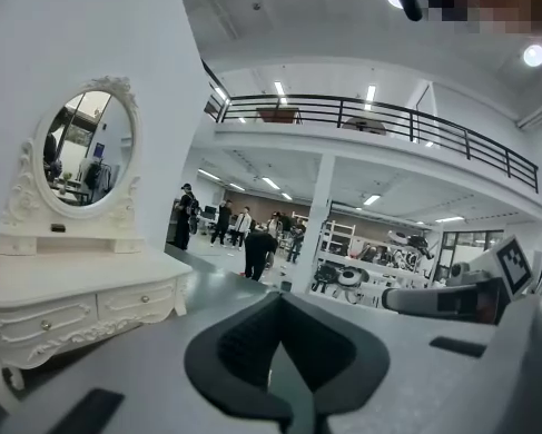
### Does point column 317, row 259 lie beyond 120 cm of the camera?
Yes

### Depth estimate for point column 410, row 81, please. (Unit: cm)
280 cm

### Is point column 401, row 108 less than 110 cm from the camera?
No

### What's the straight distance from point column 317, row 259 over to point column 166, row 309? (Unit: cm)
235 cm

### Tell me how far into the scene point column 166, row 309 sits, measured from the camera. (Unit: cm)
72 cm

